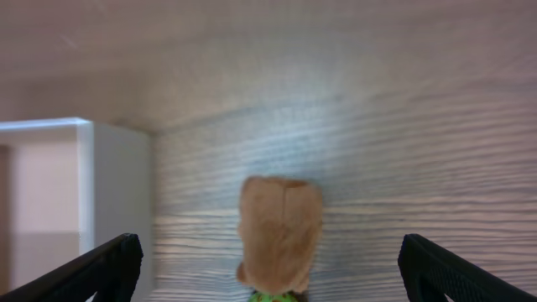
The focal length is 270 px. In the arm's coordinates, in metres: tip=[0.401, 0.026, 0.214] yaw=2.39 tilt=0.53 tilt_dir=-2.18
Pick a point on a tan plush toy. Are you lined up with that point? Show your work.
Tan plush toy: pixel (280, 205)
Going straight down, the gripper lands at: (280, 206)
Error right in the image ~ 0.000 m
Error up in the image ~ 0.000 m
Image right, in the arm's axes = (cos(yaw), sin(yaw)) = (cos(2.39), sin(2.39)) = (-0.731, 0.683)
Image up, in the arm's axes = (-sin(yaw), cos(yaw)) = (-0.683, -0.731)
Move = error right * image right + error up * image up = 0.000 * (-0.731, 0.683) + 0.000 * (-0.683, -0.731) = (0.000, 0.000) m
New position = tip + move = (0.401, 0.026) + (0.000, 0.000) = (0.401, 0.026) m
Length of the move = sqrt(0.000**2 + 0.000**2) = 0.000 m
Lined up (within 0.02 m)? 0.000 < 0.02, so yes
